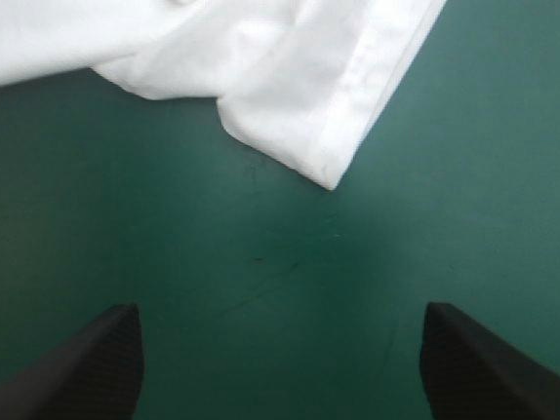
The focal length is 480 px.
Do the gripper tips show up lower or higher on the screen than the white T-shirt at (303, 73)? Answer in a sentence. The gripper tips are lower in the frame.
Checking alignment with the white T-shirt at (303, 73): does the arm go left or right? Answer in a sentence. For alignment with the white T-shirt at (303, 73), the direction of travel is right.
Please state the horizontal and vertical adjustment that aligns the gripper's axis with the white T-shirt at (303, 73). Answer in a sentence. The sideways and vertical offset from the gripper's axis to the white T-shirt at (303, 73) is 1.3 cm to the right and 5.3 cm up.
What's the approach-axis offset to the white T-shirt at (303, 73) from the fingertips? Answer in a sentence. The white T-shirt at (303, 73) lies ahead of the gripper tips, along the gripper axis, by 14.3 cm.
